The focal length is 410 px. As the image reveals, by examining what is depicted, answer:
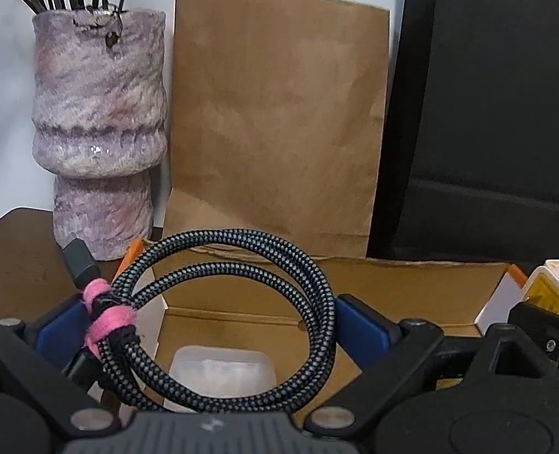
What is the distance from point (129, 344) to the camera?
11.7 cm

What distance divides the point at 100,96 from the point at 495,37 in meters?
0.330

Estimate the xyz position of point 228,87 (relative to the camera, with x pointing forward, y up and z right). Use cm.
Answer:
(35.6, 12.6, -4.4)

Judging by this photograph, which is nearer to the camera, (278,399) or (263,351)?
(278,399)

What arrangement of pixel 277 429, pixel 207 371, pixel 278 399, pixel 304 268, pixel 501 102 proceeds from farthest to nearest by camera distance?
pixel 501 102, pixel 207 371, pixel 304 268, pixel 278 399, pixel 277 429

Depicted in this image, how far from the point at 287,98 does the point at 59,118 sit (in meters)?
0.197

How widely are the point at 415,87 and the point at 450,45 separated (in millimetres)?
49

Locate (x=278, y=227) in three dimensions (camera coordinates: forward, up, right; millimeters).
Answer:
(389, -1, -1)

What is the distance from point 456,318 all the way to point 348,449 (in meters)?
0.342

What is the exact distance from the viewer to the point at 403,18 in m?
0.348

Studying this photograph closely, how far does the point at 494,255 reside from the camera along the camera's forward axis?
35.7cm

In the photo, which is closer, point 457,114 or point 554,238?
point 457,114

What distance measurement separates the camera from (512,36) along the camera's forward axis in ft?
0.915

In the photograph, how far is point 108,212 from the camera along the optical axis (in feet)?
1.178

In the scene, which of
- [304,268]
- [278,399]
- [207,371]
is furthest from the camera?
[207,371]

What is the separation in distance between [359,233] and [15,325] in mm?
335

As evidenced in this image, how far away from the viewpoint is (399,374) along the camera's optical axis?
0.256 feet

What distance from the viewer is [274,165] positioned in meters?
0.370

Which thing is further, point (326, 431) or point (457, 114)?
point (457, 114)

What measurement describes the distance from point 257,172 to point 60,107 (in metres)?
0.184

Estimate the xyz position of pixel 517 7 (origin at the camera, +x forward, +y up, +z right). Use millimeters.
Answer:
(269, 175, 210)

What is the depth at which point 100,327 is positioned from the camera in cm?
12.0

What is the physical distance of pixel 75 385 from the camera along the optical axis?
0.066 meters
